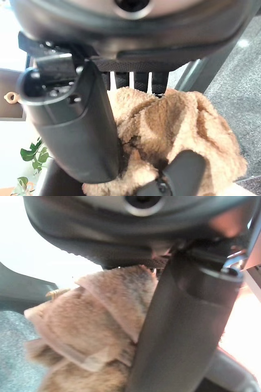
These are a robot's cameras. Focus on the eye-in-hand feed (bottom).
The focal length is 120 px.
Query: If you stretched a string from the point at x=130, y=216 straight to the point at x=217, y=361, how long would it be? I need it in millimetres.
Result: 87 millimetres
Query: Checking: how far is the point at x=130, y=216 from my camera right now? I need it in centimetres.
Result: Maybe 4.6 centimetres.
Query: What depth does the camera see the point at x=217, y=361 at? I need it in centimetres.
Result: Roughly 7.2 centimetres.
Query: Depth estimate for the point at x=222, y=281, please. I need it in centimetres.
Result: The camera is 5.5 centimetres from the point at x=222, y=281.
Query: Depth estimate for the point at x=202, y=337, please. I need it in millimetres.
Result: It's 62 millimetres away.
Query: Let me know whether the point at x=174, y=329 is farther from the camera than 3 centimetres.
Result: Yep.
